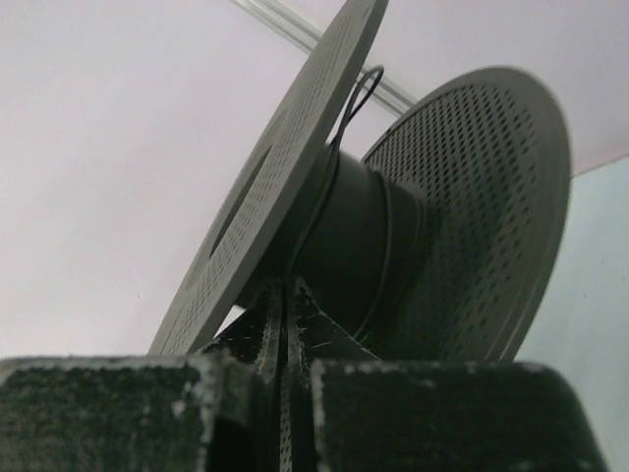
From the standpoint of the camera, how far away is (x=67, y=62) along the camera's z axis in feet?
1.964

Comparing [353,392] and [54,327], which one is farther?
[54,327]

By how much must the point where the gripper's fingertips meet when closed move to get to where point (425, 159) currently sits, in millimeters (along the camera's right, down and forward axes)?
(57, -50, 33)

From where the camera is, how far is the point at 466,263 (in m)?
0.131

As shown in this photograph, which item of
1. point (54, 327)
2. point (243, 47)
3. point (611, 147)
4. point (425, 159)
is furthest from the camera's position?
point (243, 47)

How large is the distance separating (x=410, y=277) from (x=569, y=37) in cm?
52.4

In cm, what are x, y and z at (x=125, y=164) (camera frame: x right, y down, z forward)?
(-27.8, -10.4, 60.1)

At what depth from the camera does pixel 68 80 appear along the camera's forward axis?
1.952 feet

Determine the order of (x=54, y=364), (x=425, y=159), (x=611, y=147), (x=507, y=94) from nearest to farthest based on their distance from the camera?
1. (x=54, y=364)
2. (x=507, y=94)
3. (x=425, y=159)
4. (x=611, y=147)

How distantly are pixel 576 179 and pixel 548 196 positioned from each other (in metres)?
0.657

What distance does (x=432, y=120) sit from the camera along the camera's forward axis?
0.623ft

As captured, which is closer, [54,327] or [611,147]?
[54,327]

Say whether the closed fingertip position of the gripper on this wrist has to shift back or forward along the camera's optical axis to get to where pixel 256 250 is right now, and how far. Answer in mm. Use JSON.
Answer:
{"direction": "back", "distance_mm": 40}

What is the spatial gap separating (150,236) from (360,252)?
0.504 metres

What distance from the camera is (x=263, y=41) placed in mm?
710

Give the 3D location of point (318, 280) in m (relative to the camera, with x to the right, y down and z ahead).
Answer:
(0.001, 0.016, 0.156)

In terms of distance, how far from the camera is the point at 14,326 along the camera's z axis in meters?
0.515

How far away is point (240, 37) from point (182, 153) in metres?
0.229

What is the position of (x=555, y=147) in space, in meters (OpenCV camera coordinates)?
(0.066, -0.024, 0.120)

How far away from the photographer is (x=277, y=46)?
2.354 feet

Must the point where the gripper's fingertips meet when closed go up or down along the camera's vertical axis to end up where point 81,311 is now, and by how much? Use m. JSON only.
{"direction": "down", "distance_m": 0.083}

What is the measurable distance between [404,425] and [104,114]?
2.236 ft

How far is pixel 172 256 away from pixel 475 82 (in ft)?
1.679

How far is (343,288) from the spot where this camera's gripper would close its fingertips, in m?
0.023

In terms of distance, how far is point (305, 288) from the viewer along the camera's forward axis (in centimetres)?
13.0

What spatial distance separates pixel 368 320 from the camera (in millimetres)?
160

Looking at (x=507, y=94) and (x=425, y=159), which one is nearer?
(x=507, y=94)
